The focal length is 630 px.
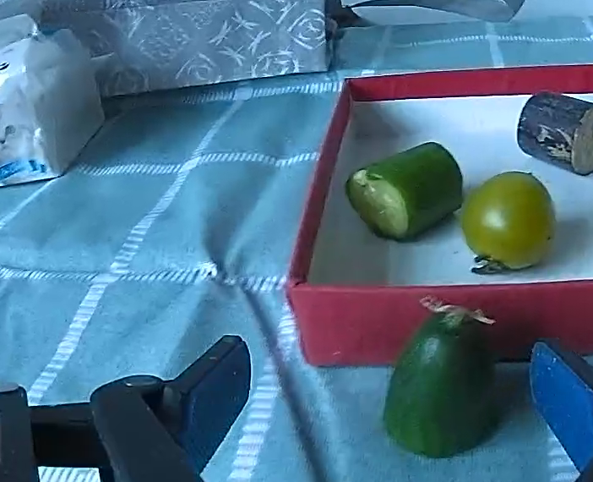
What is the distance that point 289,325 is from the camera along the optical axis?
0.751 ft

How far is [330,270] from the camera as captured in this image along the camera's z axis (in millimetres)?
234

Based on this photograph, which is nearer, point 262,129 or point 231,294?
point 231,294

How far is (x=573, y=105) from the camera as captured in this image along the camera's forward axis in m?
0.27

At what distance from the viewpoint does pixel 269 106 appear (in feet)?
1.35

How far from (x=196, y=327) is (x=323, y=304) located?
65mm

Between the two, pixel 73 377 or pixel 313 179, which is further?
pixel 313 179

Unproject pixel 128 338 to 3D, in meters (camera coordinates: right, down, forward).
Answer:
(-0.065, 0.038, 0.236)

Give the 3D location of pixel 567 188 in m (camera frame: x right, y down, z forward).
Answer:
(0.124, -0.023, 0.271)

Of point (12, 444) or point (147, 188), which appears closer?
point (12, 444)

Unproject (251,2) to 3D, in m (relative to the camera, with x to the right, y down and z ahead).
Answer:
(-0.036, -0.172, 0.439)

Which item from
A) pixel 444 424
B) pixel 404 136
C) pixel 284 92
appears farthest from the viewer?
pixel 284 92

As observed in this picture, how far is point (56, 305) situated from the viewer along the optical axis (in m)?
0.26

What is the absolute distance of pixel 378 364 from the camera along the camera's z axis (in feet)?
0.66

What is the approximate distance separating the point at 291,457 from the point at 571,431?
9.4 cm

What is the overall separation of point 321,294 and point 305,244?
3.5 centimetres

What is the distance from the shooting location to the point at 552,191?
0.27 metres

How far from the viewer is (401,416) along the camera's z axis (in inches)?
6.57

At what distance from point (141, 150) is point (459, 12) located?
1.070ft

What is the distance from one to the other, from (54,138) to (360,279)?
0.23 m

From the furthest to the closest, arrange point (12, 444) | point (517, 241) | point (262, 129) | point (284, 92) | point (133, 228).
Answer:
point (284, 92), point (262, 129), point (133, 228), point (517, 241), point (12, 444)

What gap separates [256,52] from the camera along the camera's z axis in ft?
1.42

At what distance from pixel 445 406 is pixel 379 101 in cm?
22.2
